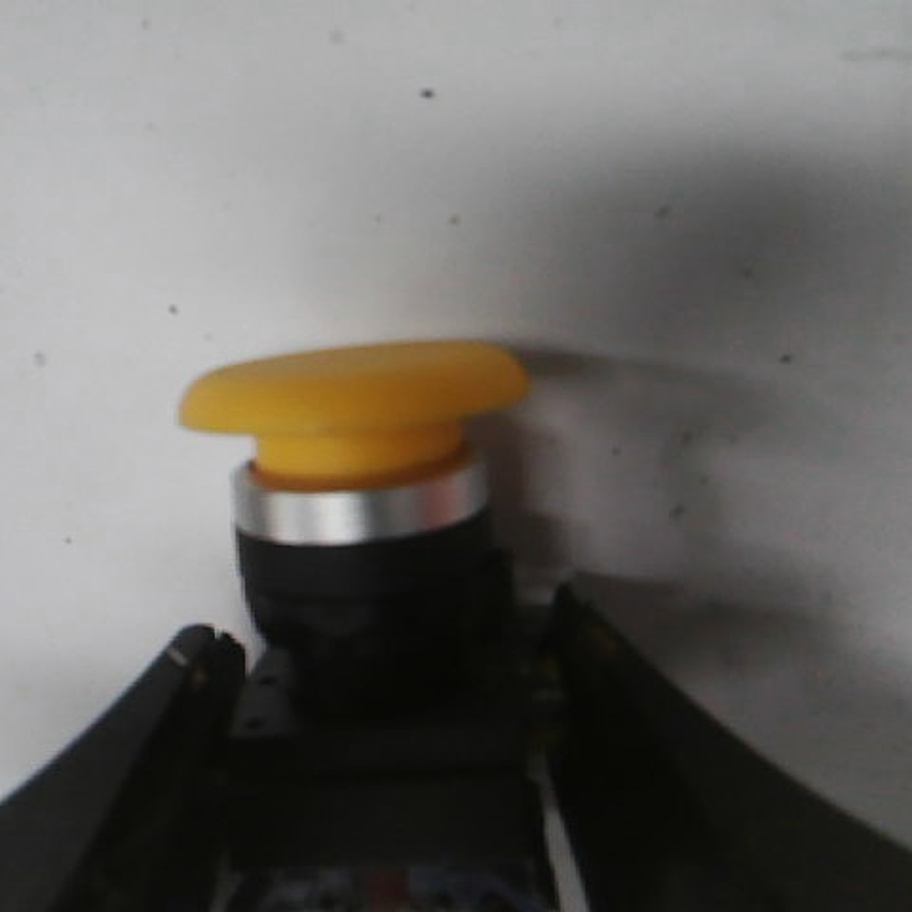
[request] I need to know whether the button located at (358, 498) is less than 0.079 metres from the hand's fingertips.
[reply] Yes
